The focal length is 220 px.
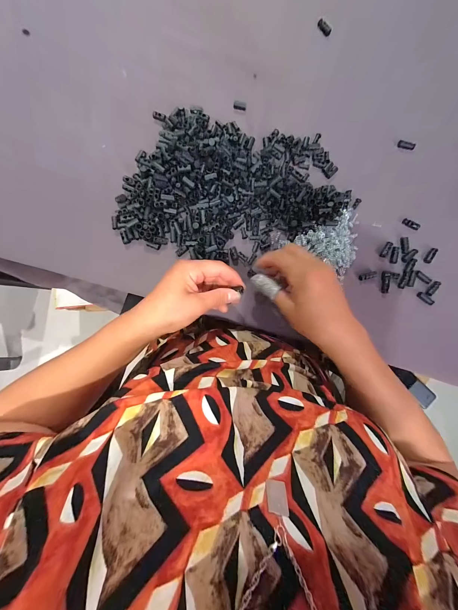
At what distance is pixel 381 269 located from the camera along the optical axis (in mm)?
340

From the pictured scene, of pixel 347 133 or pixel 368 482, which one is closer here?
pixel 368 482

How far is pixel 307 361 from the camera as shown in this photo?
0.308m

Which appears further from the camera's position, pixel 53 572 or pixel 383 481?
pixel 383 481

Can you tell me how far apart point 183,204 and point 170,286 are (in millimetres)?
153

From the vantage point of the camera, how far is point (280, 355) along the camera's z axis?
0.284 m

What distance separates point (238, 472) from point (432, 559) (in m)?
0.141

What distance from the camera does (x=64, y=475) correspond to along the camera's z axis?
0.487 ft

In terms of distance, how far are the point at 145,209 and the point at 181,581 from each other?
360mm

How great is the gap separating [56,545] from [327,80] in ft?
2.452

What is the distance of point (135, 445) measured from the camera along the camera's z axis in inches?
6.49

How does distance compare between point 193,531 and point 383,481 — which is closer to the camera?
point 193,531

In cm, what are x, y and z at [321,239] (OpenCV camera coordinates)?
(13.6, -9.6, 32.4)

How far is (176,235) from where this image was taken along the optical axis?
0.323 m

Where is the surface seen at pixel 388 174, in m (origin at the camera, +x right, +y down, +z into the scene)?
(0.295, -0.241, 0.409)

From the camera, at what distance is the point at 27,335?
2.772 ft

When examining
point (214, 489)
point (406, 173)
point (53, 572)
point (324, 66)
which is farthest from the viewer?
point (324, 66)

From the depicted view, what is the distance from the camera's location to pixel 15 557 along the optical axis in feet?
0.368

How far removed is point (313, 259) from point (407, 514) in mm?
225

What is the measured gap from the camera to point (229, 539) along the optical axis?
0.136 meters

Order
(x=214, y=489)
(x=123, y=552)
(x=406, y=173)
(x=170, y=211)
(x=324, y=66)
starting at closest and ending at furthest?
1. (x=123, y=552)
2. (x=214, y=489)
3. (x=170, y=211)
4. (x=406, y=173)
5. (x=324, y=66)

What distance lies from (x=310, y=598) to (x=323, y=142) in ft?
2.192

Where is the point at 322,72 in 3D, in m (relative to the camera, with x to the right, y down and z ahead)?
(0.194, -0.486, 0.462)
